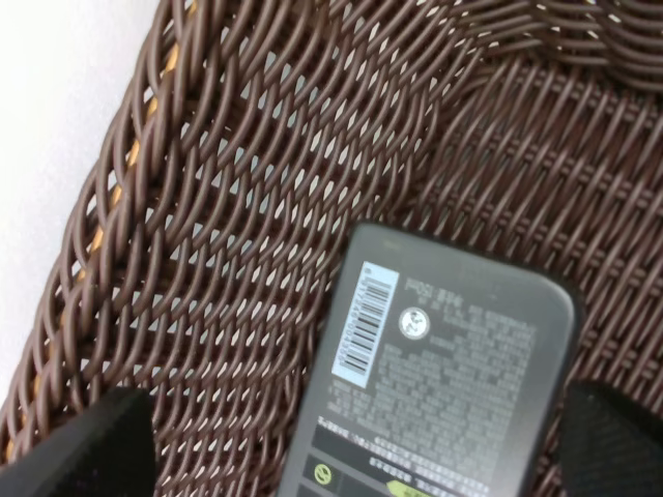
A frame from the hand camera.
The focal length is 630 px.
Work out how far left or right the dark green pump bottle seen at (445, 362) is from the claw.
Right 25 mm.
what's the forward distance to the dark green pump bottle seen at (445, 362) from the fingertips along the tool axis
About 35 mm.
